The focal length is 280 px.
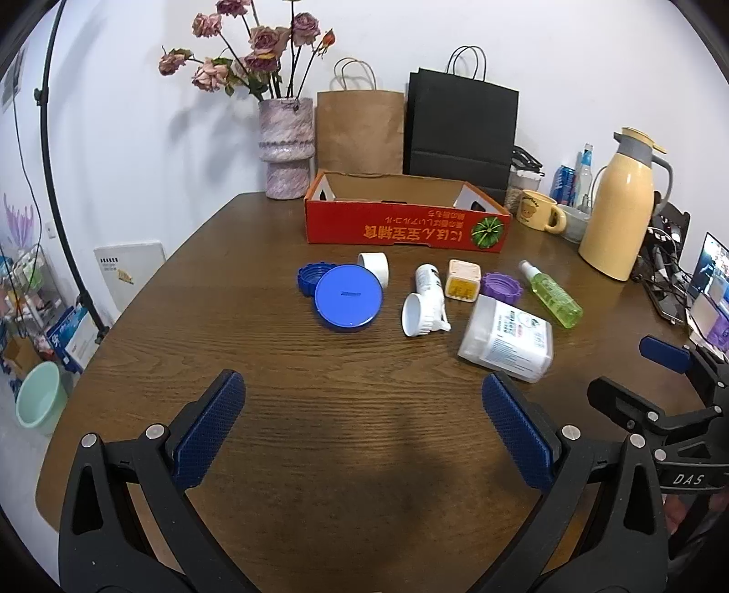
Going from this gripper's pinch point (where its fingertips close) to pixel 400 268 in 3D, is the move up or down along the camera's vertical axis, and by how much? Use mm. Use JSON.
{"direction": "up", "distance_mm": 62}

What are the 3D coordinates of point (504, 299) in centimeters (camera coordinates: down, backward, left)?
(1.2, -30.1, -16.6)

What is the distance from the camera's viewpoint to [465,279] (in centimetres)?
30.2

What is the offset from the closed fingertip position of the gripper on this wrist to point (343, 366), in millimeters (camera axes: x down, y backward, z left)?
(31, -103, 16)

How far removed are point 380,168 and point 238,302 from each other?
461 mm

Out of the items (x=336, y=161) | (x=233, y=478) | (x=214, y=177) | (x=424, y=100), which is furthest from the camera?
(x=214, y=177)

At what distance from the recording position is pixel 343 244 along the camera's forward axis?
42.2 cm

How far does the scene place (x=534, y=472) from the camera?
2.22 inches

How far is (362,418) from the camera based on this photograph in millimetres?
193

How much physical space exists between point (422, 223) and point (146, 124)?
829mm

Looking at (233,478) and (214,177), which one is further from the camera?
(214,177)

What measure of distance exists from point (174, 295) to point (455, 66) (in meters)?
0.768

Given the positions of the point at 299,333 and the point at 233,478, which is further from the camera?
the point at 299,333

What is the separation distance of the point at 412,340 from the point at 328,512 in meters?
0.172

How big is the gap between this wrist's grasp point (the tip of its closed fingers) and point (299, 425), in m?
0.096

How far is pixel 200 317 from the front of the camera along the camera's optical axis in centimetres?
27.1

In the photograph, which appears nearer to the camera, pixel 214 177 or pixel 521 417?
pixel 521 417

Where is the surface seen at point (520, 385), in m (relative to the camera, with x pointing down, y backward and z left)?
(0.088, -0.216, -0.144)

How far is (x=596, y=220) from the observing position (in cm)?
40.6

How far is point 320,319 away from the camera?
0.282 metres

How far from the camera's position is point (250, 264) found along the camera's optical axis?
365 mm

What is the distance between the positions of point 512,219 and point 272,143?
1.904 ft

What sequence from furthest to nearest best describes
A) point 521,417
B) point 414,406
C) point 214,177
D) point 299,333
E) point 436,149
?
point 214,177 > point 436,149 > point 299,333 > point 414,406 > point 521,417

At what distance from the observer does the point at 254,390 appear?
206mm

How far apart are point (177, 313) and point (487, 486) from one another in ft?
1.133

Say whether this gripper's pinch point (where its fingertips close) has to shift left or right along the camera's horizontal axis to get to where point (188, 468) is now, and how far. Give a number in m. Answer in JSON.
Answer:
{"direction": "left", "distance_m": 0.049}

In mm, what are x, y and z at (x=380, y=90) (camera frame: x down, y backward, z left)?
(-482, -557, -43)
